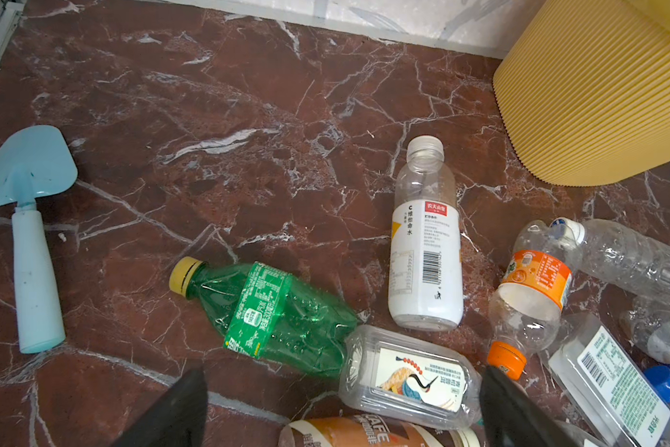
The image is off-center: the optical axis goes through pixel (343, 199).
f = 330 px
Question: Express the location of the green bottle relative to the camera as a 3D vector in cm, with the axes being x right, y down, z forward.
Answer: (-5.3, 9.2, 26.9)

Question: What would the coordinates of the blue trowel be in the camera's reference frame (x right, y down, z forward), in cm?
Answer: (-26.6, -2.3, 27.3)

